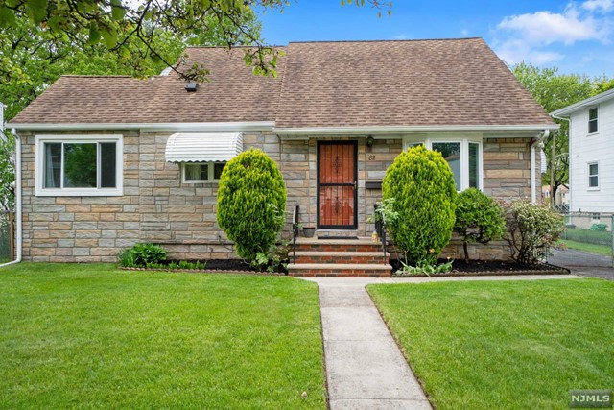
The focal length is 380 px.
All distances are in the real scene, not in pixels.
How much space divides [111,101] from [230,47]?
7.67m

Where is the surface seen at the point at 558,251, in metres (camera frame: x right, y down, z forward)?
(7.58, 1.39, 11.48)

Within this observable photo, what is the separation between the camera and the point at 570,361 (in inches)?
135

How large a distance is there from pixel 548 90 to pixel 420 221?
2790 cm

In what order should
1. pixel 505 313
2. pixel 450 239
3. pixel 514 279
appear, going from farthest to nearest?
pixel 450 239
pixel 514 279
pixel 505 313

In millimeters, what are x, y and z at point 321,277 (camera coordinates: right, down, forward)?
(297, 1437, 7617)

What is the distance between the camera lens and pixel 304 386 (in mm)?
2959

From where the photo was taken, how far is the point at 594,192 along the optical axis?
56.2ft

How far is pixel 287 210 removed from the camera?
931 cm

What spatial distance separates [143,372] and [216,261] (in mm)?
5949

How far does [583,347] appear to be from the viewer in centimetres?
378

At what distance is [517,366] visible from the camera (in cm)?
334

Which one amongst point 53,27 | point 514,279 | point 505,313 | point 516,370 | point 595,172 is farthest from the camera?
point 595,172

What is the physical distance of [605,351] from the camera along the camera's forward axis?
367cm

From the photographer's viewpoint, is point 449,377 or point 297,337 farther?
point 297,337

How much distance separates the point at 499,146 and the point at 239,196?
6.24m

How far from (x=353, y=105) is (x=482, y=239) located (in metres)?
4.48

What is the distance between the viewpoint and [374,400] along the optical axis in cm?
281

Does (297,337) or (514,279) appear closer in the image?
(297,337)

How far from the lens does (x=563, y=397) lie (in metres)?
2.83

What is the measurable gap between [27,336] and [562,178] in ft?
133

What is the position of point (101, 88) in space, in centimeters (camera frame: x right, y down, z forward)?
(-580, -327, 1074)

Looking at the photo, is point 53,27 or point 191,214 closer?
point 53,27
